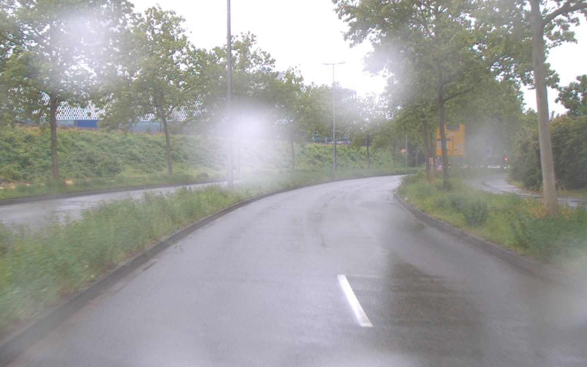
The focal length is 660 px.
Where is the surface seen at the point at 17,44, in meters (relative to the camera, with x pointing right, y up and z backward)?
(-13.63, 6.55, -32.28)

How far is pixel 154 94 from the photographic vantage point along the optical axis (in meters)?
45.5

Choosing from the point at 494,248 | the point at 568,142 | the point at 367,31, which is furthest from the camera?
the point at 568,142

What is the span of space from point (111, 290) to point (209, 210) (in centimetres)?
1027

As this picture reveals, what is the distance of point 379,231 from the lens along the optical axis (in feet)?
52.6

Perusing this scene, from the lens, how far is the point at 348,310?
23.0 ft

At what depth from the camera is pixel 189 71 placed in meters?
45.4

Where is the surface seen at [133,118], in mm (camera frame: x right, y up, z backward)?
(-12280, 4751, -50673)

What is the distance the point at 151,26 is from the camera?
46.5m

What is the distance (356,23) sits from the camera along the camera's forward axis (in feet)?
91.4

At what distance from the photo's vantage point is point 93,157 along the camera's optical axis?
232 feet

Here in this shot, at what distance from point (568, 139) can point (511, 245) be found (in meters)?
24.6

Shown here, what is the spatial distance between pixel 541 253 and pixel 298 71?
6806 cm

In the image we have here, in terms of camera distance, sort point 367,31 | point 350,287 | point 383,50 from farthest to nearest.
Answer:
point 367,31, point 383,50, point 350,287

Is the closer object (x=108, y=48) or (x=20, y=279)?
(x=20, y=279)

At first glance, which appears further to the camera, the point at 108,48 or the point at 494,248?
the point at 108,48

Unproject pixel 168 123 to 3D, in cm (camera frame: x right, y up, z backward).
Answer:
(-903, 409, -4748)

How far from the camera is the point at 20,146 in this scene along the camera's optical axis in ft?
213

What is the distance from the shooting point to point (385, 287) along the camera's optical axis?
28.2 ft

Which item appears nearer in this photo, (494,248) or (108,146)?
(494,248)

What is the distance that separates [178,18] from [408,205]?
2649cm

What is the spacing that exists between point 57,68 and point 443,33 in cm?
1653

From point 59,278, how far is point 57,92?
26402 millimetres
